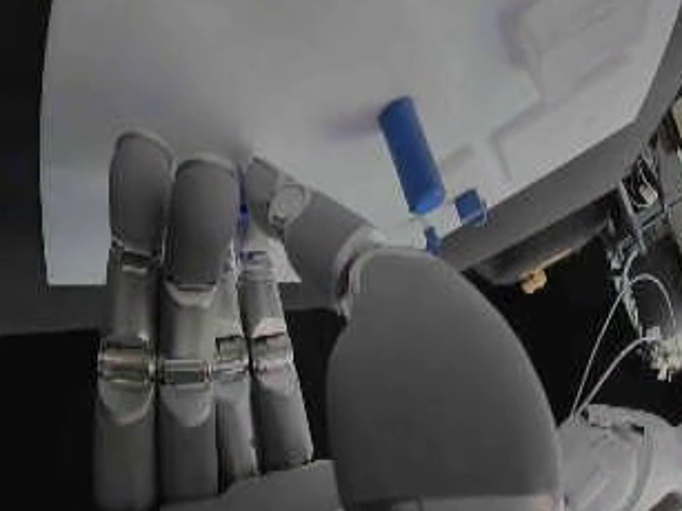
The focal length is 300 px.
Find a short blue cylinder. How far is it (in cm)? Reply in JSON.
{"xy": [418, 172], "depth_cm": 10.8}
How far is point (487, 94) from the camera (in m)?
0.13
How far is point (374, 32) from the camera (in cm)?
9.3
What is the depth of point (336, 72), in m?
0.11
